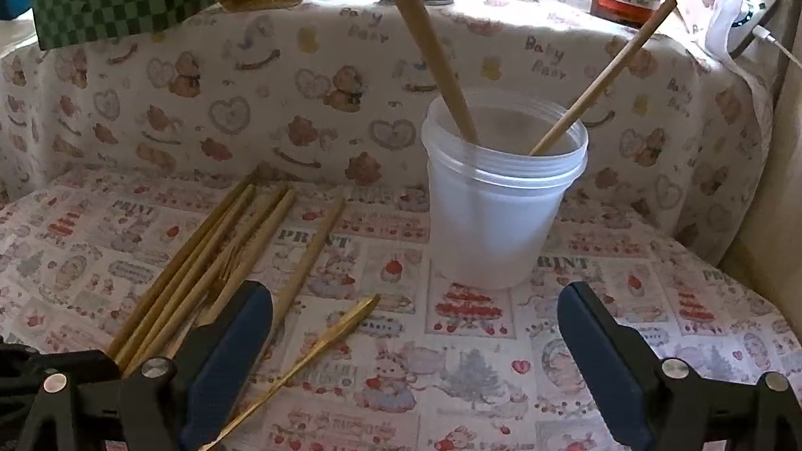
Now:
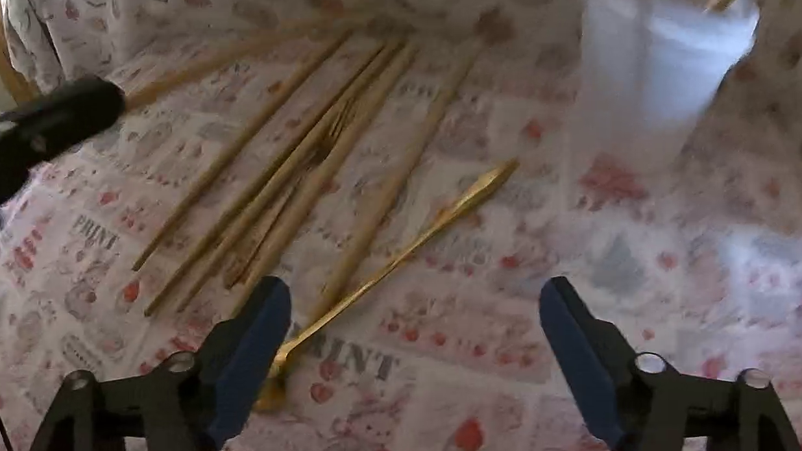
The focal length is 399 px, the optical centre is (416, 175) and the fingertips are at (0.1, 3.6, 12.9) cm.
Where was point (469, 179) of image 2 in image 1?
[337, 314]
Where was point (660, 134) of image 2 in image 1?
[505, 262]
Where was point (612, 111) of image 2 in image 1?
[459, 247]
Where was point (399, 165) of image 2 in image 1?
[278, 304]
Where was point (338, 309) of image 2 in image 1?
[233, 424]
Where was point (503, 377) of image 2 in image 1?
out of view
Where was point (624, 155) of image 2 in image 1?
[475, 282]
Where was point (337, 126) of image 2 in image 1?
[226, 270]
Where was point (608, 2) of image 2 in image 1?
[443, 157]
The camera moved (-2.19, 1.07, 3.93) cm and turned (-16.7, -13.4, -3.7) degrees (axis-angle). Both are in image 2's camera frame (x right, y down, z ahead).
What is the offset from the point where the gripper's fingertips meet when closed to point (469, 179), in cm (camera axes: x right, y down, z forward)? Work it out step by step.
In image 1: (337, 314)
Lens distortion: too large to triangulate
Estimated depth ≈ 20.2 cm
Right of the camera = (x − centre x) × depth / focal length = (469 − 416) × 20.2 / 399 = 2.7 cm
Down from the camera = (y − centre y) × depth / focal length = (179 − 175) × 20.2 / 399 = 0.2 cm
Offset = (right, down, depth) − fingertips = (2.7, 0.2, 20.2) − (0.1, 3.6, 12.9) = (2.6, -3.4, 7.3) cm
Between the fingers? no
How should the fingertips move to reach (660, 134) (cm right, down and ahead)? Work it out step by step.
In image 1: (505, 262)
Lens distortion: too large to triangulate
Estimated depth ≈ 17.9 cm
Right of the camera ≈ 12.7 cm
Down from the camera ≈ -2.1 cm
Offset = (right, down, depth) − fingertips = (12.7, -2.1, 17.9) − (0.1, 3.6, 12.9) = (12.6, -5.7, 5.0) cm
Between the fingers? no
